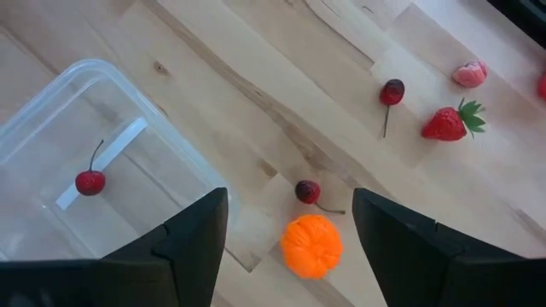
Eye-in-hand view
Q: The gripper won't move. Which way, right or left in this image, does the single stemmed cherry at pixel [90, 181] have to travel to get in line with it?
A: right
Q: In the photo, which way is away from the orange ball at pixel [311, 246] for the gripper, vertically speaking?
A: up
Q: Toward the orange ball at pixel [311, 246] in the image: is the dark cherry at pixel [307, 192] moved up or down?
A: down
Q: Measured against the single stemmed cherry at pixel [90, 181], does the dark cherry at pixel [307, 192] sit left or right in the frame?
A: right
